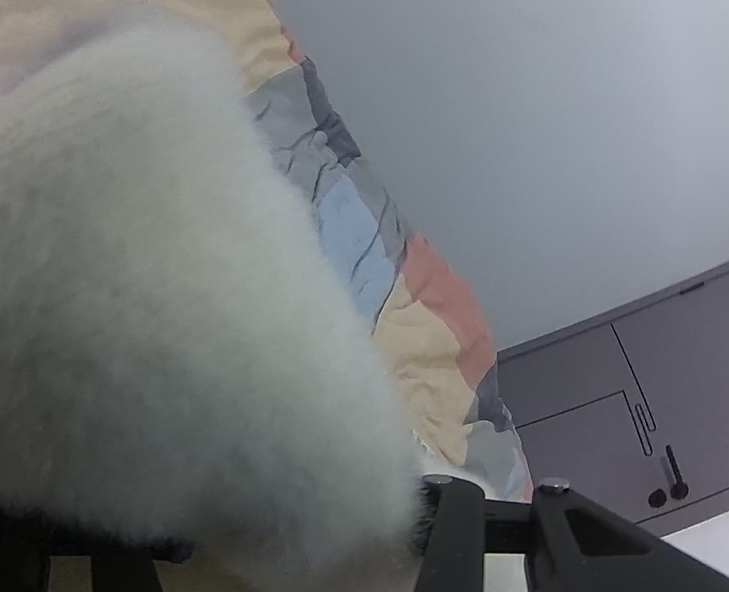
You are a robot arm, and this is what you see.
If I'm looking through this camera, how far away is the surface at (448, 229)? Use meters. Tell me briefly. I'd estimate 1.73m.
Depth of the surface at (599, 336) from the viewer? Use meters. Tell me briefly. Depth: 1.82m.
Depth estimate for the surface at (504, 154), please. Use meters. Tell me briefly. Around 1.58m.
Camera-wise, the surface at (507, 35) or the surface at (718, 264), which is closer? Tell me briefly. That would be the surface at (507, 35).
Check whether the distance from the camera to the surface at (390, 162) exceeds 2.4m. no
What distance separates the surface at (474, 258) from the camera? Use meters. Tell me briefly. I'd estimate 1.78m.
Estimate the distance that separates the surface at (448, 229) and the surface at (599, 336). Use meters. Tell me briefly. Just about 0.70m.
